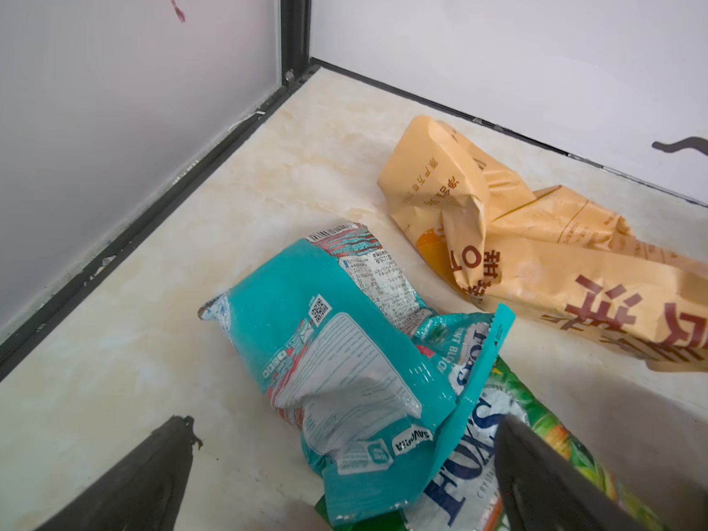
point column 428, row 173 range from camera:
181 millimeters.
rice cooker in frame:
No.
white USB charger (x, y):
No white USB charger visible.
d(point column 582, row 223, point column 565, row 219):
10 millimeters.
